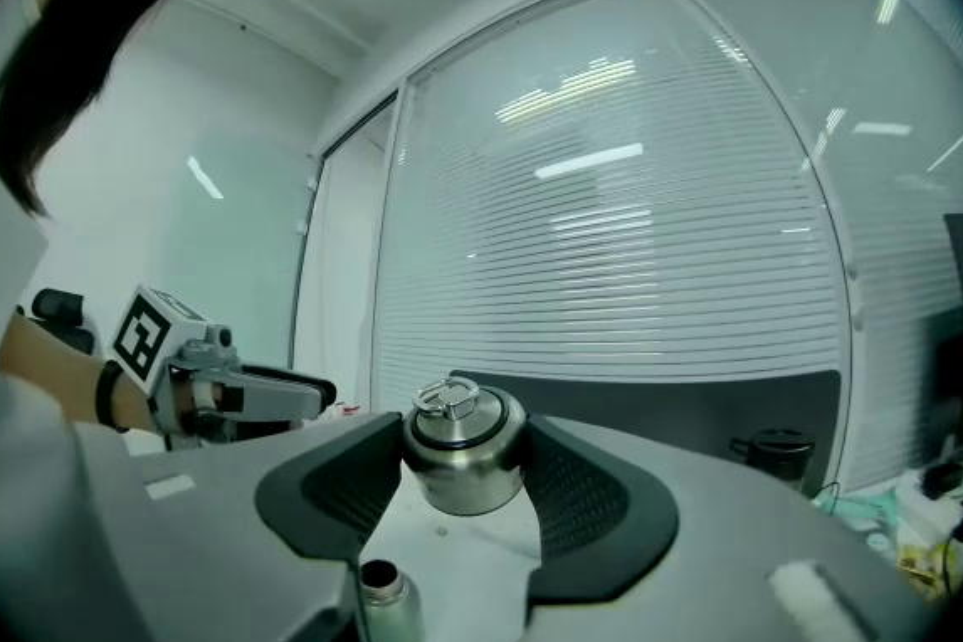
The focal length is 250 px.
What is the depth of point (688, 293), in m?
0.35
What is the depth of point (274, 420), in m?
0.15
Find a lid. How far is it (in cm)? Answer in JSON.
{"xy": [459, 414], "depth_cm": 8.4}
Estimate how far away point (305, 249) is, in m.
1.43
